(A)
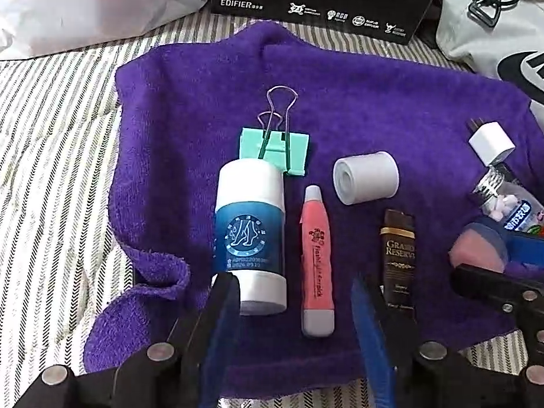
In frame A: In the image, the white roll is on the right.
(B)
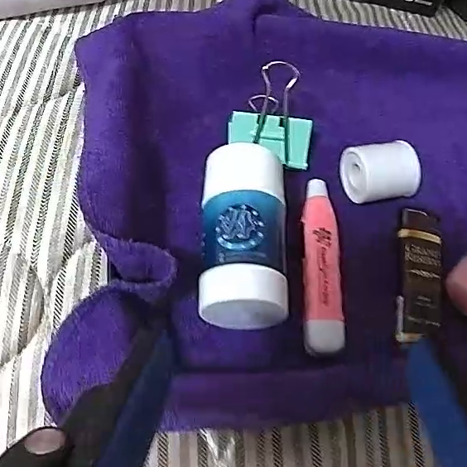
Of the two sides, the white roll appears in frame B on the right.
